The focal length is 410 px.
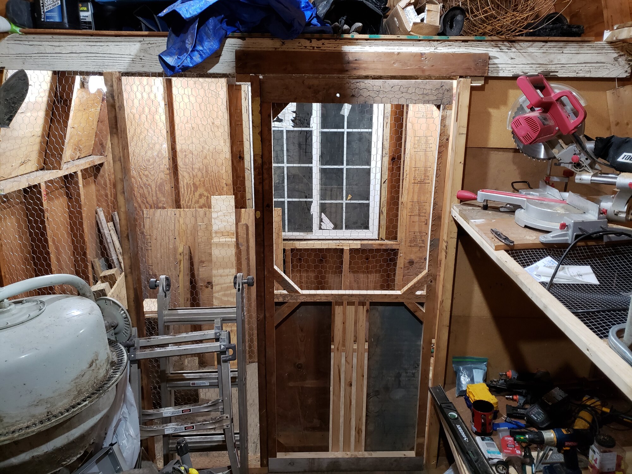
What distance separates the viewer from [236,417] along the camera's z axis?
7.56 ft

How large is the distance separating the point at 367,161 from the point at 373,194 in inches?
7.9

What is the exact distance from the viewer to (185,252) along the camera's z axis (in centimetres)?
251

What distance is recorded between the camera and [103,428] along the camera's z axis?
1549mm

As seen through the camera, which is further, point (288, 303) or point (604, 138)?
point (288, 303)

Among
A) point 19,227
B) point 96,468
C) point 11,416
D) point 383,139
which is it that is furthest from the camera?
point 383,139

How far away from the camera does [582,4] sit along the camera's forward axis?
5.47 feet

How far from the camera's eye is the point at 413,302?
2.06 meters

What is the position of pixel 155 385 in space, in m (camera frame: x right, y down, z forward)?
(-0.96, 0.89, 2.48)

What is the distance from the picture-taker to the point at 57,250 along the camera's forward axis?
2.28 m

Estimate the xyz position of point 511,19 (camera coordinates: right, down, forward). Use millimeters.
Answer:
(731, -811, 1547)

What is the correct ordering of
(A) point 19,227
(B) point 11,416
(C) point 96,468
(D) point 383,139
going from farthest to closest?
(D) point 383,139
(A) point 19,227
(C) point 96,468
(B) point 11,416

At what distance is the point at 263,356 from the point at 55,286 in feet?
3.80

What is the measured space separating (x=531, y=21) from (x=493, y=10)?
177 millimetres

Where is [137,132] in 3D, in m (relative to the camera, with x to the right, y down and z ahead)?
(-1.10, -0.64, 2.56)

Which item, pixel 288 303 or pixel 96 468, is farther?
pixel 288 303

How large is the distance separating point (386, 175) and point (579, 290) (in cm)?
151

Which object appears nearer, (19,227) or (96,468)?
(96,468)

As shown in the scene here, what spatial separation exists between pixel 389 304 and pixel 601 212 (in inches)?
42.7

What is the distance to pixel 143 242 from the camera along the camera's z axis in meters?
2.45

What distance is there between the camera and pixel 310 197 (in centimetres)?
250

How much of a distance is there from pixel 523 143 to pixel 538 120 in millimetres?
98

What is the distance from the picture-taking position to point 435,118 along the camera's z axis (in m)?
2.11
